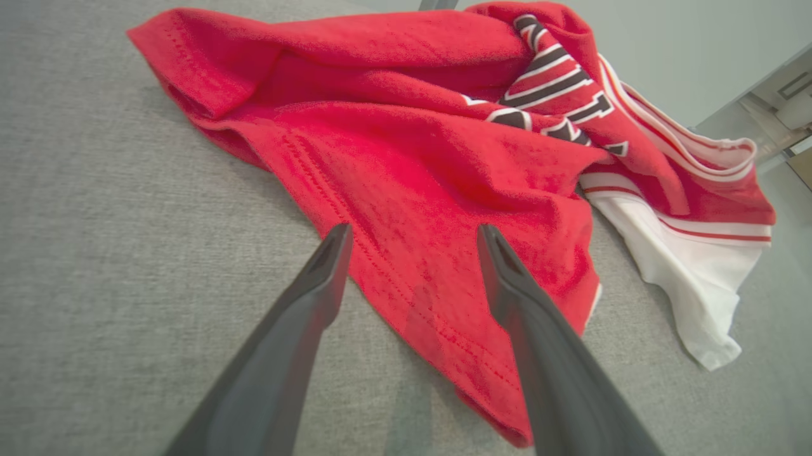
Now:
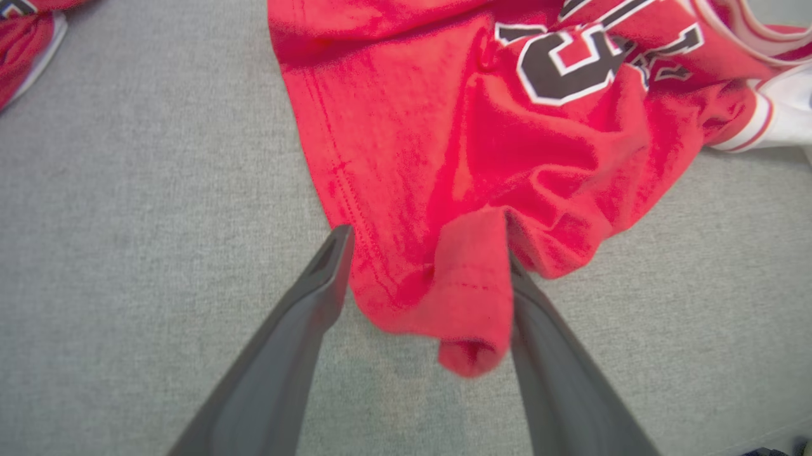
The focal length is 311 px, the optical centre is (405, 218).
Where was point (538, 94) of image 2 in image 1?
moved
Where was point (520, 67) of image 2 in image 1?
moved
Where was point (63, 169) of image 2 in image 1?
out of view
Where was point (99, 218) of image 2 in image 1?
out of view
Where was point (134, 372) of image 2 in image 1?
out of view
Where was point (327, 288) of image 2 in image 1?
on the gripper
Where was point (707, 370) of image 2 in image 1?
out of view
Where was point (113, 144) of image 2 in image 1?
out of view
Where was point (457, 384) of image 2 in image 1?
out of view
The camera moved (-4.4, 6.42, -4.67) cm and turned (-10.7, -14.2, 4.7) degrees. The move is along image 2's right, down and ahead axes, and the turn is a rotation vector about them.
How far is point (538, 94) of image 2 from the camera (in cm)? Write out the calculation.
Same point in image 1: it moved, so can't triangulate
Depth ≈ 15.5 cm
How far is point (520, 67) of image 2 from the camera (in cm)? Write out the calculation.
Same point in image 1: it moved, so can't triangulate
Depth ≈ 16.2 cm
